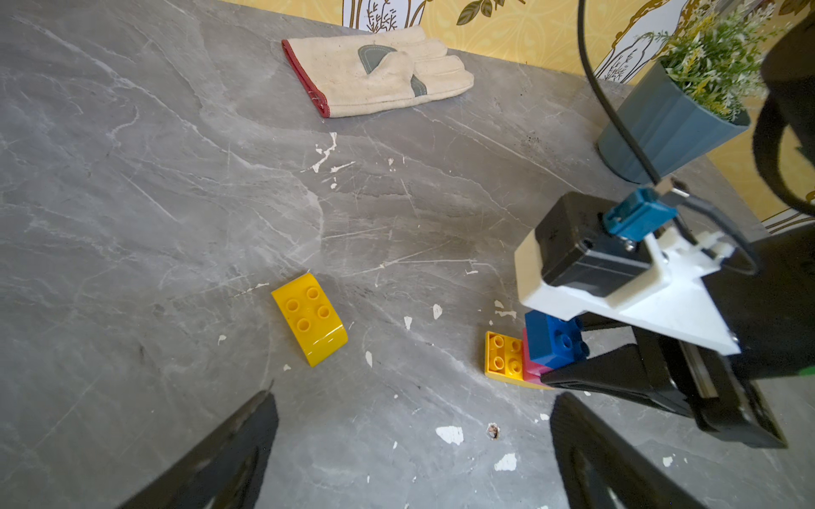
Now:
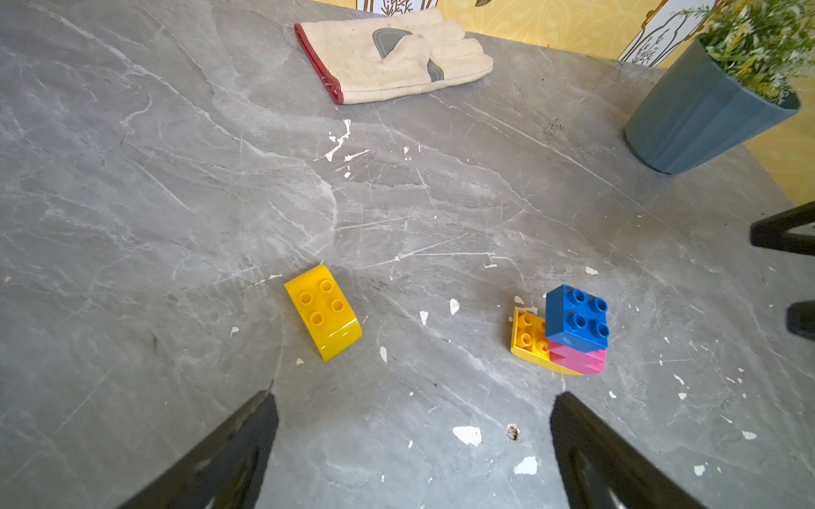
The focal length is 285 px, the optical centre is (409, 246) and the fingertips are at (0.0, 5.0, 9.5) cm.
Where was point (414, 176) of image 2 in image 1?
[398, 186]
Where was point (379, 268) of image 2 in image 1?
[364, 275]
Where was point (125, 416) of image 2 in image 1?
[110, 426]
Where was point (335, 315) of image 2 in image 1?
[321, 321]
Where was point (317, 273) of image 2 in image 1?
[304, 281]
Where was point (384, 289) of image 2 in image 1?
[370, 296]
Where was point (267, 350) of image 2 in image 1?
[255, 357]
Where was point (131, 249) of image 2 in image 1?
[118, 259]
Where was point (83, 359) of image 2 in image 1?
[68, 370]
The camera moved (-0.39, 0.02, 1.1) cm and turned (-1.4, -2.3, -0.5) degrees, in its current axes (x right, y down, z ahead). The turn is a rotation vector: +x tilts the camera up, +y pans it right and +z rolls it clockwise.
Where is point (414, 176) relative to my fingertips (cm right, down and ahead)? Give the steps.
In image 1: (398, 186)
Lens distortion: small
With the camera's turn undone = (398, 186) rotated by (1.4, 2.3, 0.5) degrees = (410, 179)
Disparity in x = 410 − 414 = -4 px, too small to triangulate
Depth by eye ≈ 30.4 cm
Right of the camera ≈ 0.5 cm
Down from the camera ≈ -7.0 cm
Offset = (right, down, depth) − fingertips = (0.5, -7.0, 30.4) − (0.0, 5.0, 9.5) = (0.5, -12.0, 20.9) cm
Would closing now pinch that exact spot? no
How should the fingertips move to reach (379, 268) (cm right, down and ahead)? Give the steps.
In image 1: (364, 275)
Lens distortion: small
With the camera's turn undone = (364, 275) rotated by (1.4, 2.3, 0.5) degrees = (376, 267)
Disparity in x = 376 − 379 = -3 px, too small to triangulate
Depth by eye ≈ 24.8 cm
Right of the camera = (x − centre x) × depth / focal length = (379 − 409) × 24.8 / 285 = -2.6 cm
Down from the camera = (y − centre y) × depth / focal length = (268 − 246) × 24.8 / 285 = 1.9 cm
Offset = (right, down, depth) − fingertips = (-2.6, 1.9, 24.8) − (0.0, 5.0, 9.5) = (-2.6, -3.1, 15.3) cm
Would closing now pinch that exact spot? no
